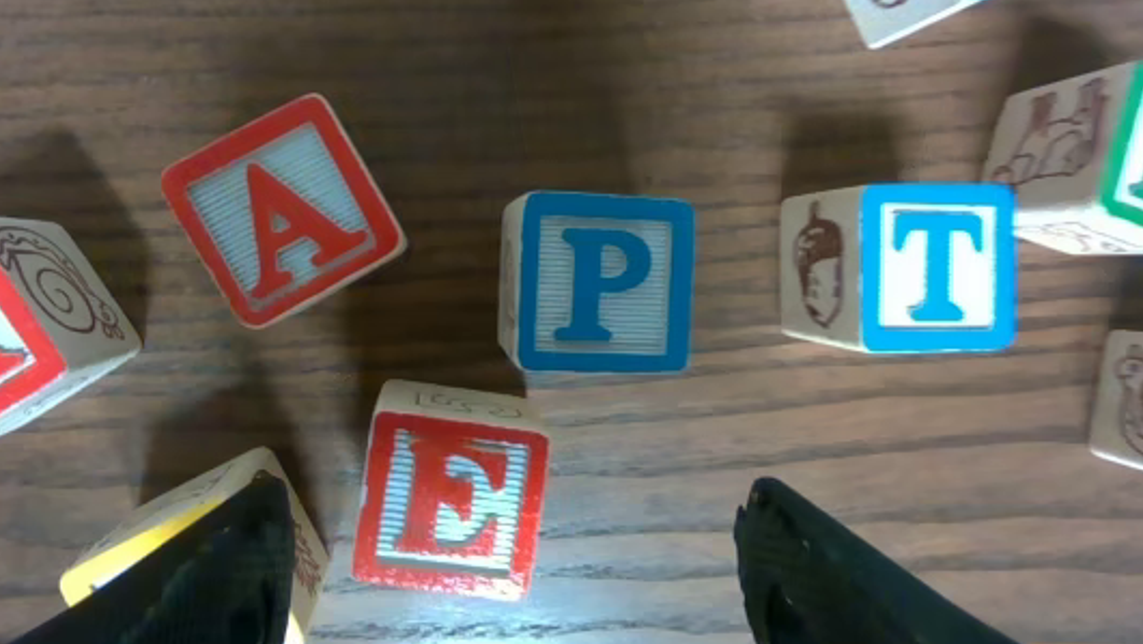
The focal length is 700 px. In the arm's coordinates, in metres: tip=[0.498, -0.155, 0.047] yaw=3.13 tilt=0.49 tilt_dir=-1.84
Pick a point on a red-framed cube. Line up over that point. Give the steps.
Red-framed cube: at (455, 477)
Going straight down, the gripper lands at: (488, 478)
Error right in the picture ≈ -0.005 m
Error up in the picture ≈ 0.001 m
Picture right, in the arm's axes = (cos(yaw), sin(yaw)) = (cos(3.13), sin(3.13)) = (-1.000, 0.012)
Picture up, in the arm's axes = (-sin(yaw), cos(yaw)) = (-0.012, -1.000)
Move = error right × picture right + error up × picture up = -0.005 × (-1.000, 0.012) + 0.001 × (-0.012, -1.000) = (0.005, -0.001) m
Target = tip + move = (0.498, -0.155) + (0.005, -0.001) = (0.503, -0.156) m
Length of the move = √(0.005² + (-0.001)²) = 0.005 m
Already lined up (within 0.02 m)? 0.005 < 0.02, so yes
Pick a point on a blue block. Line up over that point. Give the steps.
Blue block: at (603, 259)
Going straight down, the gripper lands at: (488, 478)
Error right in the picture ≈ 0.020 m
Error up in the picture ≈ 0.037 m
Picture right, in the arm's axes = (cos(yaw), sin(yaw)) = (cos(3.13), sin(3.13)) = (-1.000, 0.012)
Picture up, in the arm's axes = (-sin(yaw), cos(yaw)) = (-0.012, -1.000)
Move = error right × picture right + error up × picture up = 0.020 × (-1.000, 0.012) + 0.037 × (-0.012, -1.000) = (-0.020, -0.037) m
Target = tip + move = (0.498, -0.155) + (-0.020, -0.037) = (0.478, -0.192) m
Length of the move = √((-0.020)² + (-0.037)²) = 0.042 m
Already lined up (within 0.02 m)? 0.042 ≥ 0.02, so no
